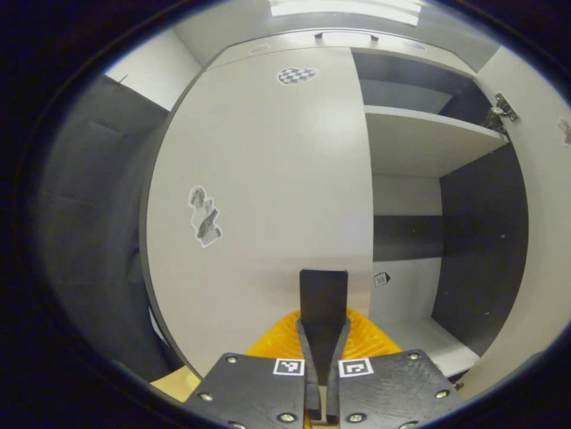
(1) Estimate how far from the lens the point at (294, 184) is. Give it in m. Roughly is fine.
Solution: 0.16 meters.
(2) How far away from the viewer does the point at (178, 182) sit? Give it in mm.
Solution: 193 millimeters.
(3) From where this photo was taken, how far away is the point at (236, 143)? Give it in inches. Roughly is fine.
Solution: 7 inches.
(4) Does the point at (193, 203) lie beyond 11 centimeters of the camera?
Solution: Yes.
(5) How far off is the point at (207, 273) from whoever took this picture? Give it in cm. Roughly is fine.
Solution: 17 centimeters.
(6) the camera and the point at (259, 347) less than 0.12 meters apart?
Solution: Yes.
